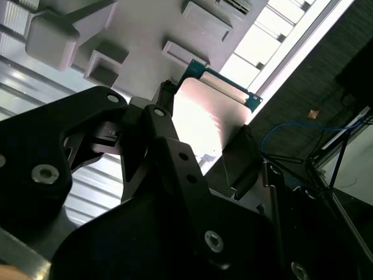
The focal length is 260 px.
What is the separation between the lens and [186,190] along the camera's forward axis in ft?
0.248

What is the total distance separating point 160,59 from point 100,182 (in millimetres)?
252

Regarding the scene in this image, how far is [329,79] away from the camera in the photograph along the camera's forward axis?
1.186m

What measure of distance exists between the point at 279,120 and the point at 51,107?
134.2cm

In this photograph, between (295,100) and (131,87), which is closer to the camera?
(131,87)

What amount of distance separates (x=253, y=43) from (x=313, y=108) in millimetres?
1113

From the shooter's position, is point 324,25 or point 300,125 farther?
point 300,125

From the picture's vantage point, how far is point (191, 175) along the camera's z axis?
84mm

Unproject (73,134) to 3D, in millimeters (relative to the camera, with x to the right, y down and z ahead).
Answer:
(-39, -2, 88)

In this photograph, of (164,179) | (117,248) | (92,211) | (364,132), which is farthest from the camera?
(364,132)

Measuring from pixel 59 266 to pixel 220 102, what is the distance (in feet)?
0.380

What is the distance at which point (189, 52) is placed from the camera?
0.981ft

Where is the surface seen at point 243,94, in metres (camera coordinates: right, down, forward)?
(0.034, -0.027, 0.153)

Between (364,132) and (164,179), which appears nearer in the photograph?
(164,179)

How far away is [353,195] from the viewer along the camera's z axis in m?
1.458

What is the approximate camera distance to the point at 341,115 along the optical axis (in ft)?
4.267

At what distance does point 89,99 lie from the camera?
10.1cm

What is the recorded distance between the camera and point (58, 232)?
6.4cm

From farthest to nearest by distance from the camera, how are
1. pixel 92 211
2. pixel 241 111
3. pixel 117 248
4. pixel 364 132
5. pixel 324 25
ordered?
pixel 364 132 > pixel 92 211 > pixel 324 25 > pixel 241 111 > pixel 117 248

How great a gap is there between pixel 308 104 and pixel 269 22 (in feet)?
3.586

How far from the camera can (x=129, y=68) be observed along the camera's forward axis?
0.316 m

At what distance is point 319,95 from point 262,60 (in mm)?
1073

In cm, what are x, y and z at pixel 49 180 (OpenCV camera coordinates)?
(-3.5, 1.0, 6.5)
